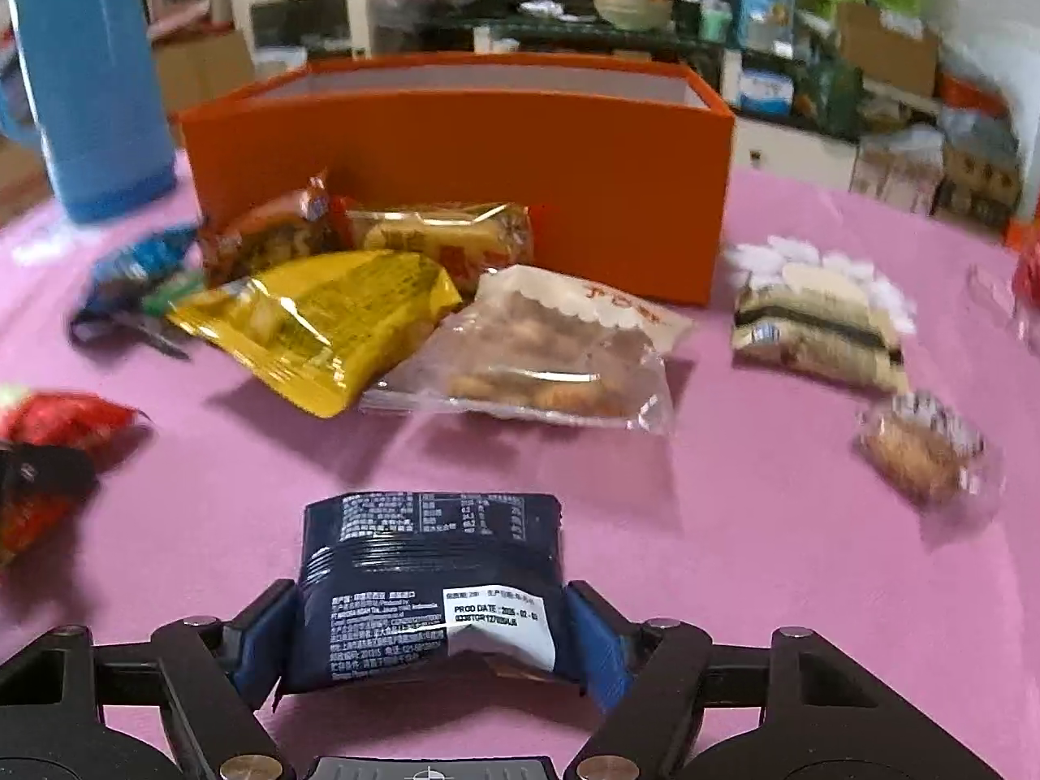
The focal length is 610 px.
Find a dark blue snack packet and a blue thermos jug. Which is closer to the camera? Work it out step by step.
Dark blue snack packet: pixel (407, 579), depth: about 13.0 cm
Blue thermos jug: pixel (101, 132), depth: about 42.5 cm
Compare the depths: 13.0 < 42.5
Closer to the camera: dark blue snack packet
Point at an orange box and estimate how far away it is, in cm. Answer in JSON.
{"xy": [615, 150], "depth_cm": 24.3}
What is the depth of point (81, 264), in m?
0.40
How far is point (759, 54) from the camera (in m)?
1.14
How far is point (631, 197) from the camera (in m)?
0.26
